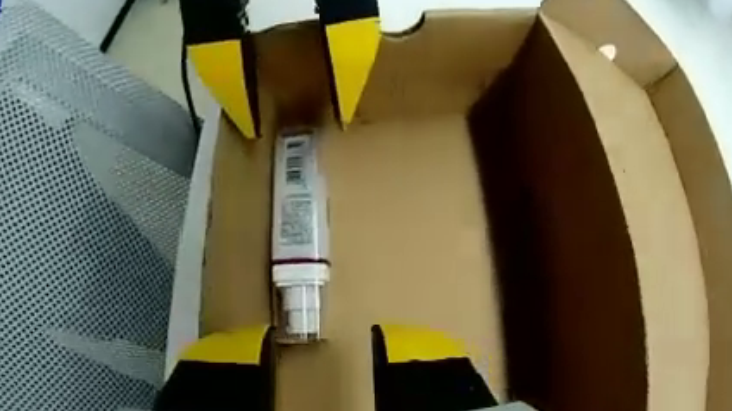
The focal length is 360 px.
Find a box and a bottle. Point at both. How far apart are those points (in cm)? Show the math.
Box: at (536, 208), depth ≈ 16.6 cm
Bottle: at (302, 233), depth ≈ 17.9 cm
Offset across the image ≈ 12.2 cm
Depth offset = 17.9 - 16.6 = 1.3 cm
Total distance = sqrt(offset across the image^2 + depth offset^2) = sqrt(12.2^2 + 1.3^2) = 12.3 cm
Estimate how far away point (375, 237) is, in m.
0.201
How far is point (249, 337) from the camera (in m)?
0.095
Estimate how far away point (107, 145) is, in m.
0.216
